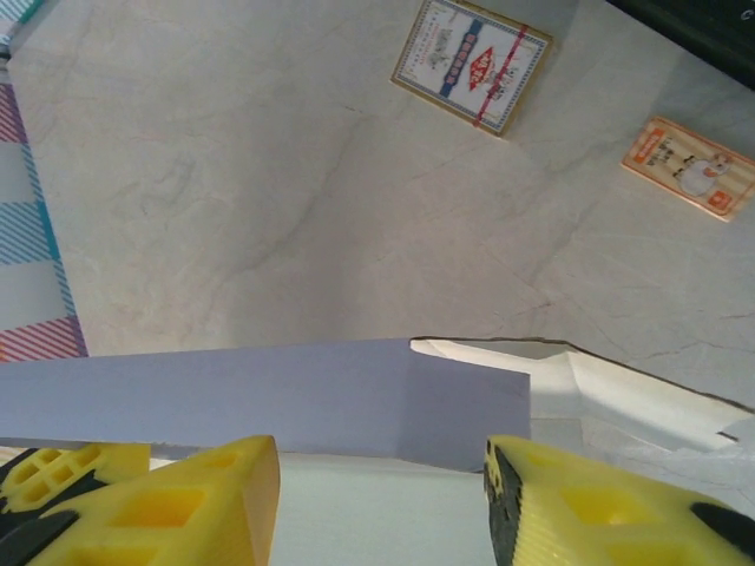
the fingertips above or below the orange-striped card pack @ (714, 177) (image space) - Below
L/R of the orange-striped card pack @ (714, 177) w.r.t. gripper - Right
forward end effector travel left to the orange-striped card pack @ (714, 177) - 6 inches
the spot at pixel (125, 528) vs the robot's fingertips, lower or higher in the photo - Lower
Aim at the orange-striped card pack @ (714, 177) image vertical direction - Up
